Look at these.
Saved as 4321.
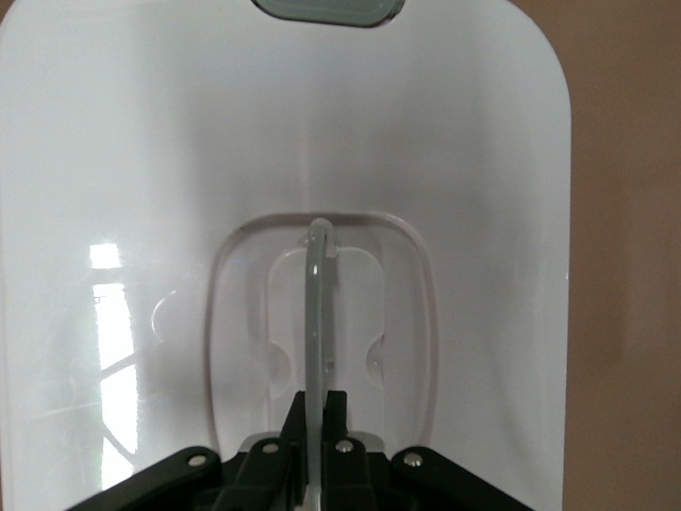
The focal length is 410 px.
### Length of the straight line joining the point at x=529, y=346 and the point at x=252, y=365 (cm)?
18.1 centimetres

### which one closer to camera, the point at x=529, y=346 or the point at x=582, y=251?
the point at x=529, y=346

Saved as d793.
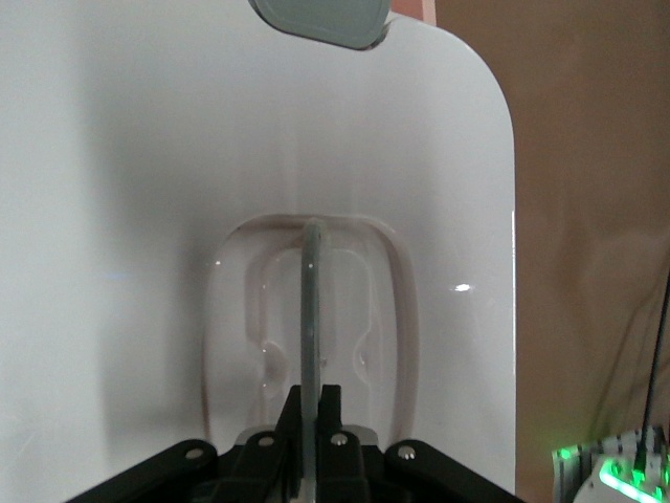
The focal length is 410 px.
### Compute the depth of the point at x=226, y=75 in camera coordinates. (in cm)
18.6 centimetres

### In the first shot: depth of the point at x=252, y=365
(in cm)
22.6 centimetres

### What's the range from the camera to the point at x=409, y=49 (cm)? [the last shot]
21.1 centimetres

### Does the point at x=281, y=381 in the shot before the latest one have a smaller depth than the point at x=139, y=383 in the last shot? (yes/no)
no

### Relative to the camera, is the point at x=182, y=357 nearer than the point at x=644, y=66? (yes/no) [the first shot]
yes

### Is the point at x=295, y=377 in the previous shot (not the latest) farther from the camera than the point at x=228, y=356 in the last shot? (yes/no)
yes

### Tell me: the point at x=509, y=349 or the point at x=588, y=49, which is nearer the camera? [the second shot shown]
the point at x=509, y=349

